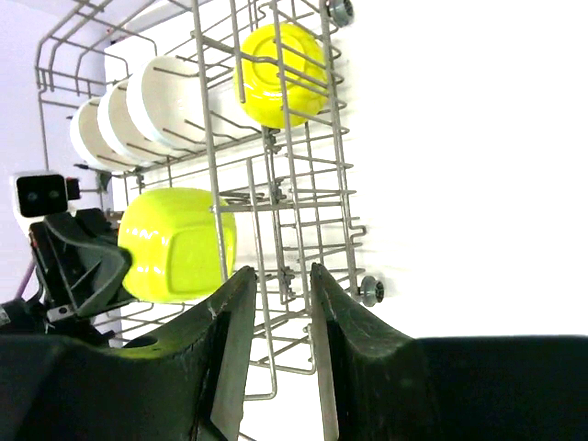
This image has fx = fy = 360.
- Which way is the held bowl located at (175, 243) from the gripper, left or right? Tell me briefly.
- Left, judging by the image.
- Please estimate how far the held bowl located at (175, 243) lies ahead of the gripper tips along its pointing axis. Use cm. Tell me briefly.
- Approx. 8.2 cm.
